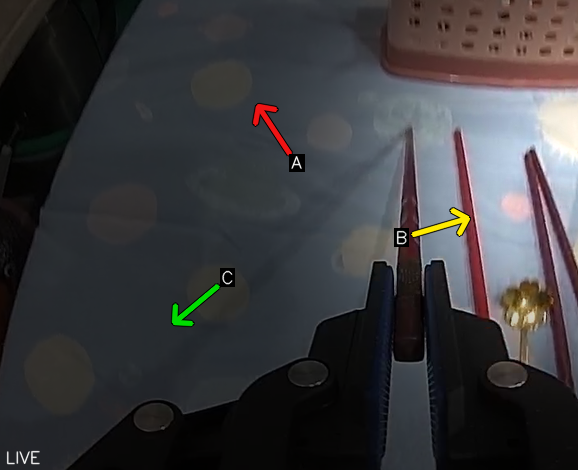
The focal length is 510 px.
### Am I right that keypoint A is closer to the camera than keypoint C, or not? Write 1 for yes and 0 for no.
0

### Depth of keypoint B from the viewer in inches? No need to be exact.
11 inches

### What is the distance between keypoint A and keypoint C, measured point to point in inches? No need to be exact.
6 inches

